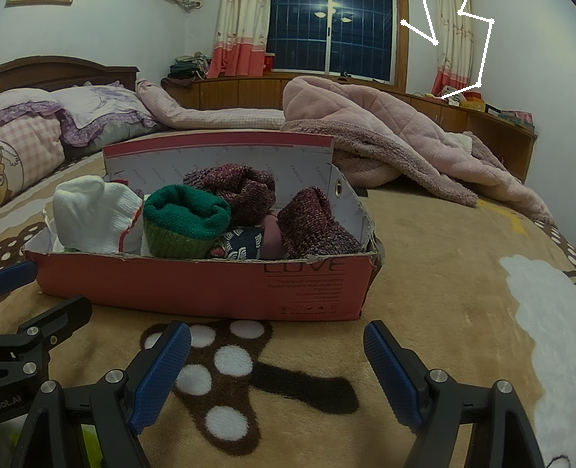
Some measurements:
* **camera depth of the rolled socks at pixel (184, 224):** 12.8 cm.
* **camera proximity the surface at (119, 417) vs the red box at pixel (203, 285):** The surface at (119, 417).
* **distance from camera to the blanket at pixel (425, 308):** 16.5 cm.
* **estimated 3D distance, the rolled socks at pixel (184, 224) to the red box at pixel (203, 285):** 3.6 cm.
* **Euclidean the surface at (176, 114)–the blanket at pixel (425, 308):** 120.1 cm.
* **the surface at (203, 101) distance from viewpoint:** 212.5 cm.
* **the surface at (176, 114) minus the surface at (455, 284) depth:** 81.9 cm.
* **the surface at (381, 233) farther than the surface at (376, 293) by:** 7.9 cm.
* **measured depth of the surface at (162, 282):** 13.5 cm.
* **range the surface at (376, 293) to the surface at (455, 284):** 8.2 cm.
